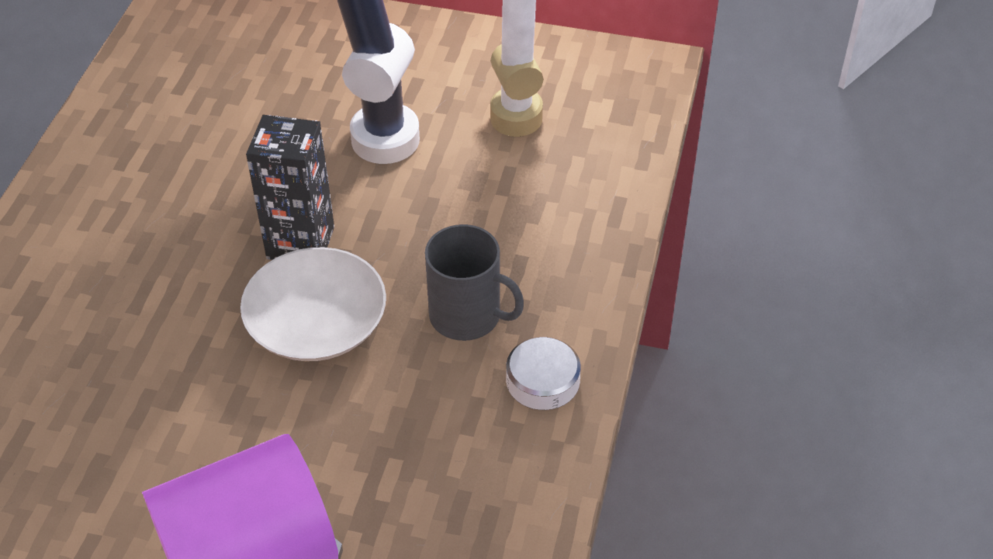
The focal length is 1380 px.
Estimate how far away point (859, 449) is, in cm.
237.6
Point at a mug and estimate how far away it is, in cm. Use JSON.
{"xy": [469, 296], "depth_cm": 158.1}
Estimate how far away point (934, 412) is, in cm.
242.5
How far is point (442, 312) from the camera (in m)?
1.61
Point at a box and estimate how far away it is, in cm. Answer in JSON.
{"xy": [290, 185], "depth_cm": 161.5}
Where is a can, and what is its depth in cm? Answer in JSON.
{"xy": [543, 373], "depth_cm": 156.4}
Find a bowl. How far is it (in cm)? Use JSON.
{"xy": [313, 303], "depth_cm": 167.3}
